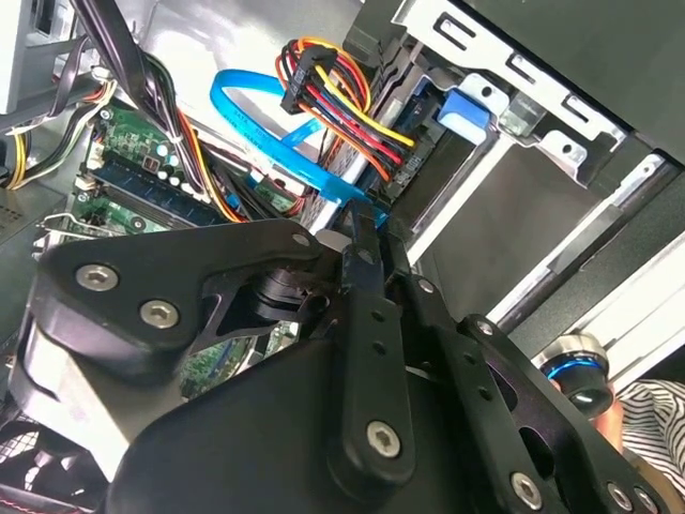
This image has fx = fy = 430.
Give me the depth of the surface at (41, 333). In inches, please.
Its depth is about 2.6 in.
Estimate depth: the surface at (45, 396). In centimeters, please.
7.2 cm, roughly.
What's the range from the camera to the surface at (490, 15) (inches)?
About 4.4 in from the camera.
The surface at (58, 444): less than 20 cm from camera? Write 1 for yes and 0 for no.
0
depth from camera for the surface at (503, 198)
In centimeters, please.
It's 24.3 cm away.
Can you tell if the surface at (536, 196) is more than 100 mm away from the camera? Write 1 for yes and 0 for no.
1
